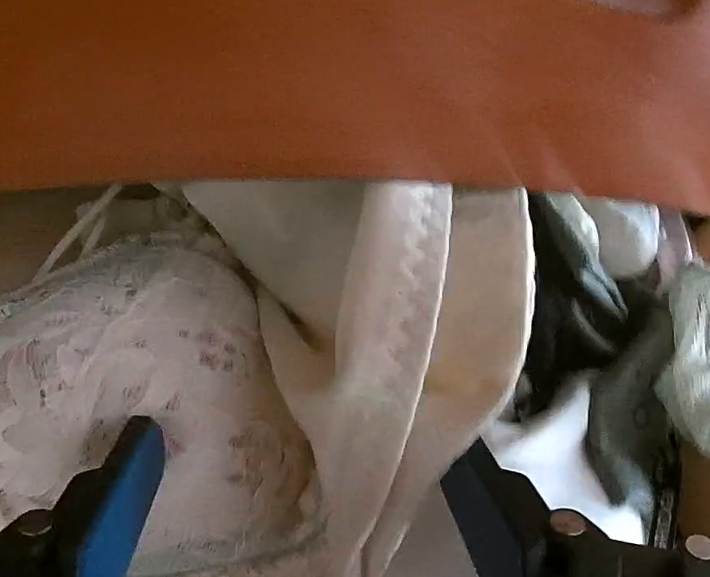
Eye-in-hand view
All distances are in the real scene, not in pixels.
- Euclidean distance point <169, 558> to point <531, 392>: 12.9 cm
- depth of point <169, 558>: 11.8 cm
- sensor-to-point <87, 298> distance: 12.7 cm
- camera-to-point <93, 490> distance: 8.0 cm
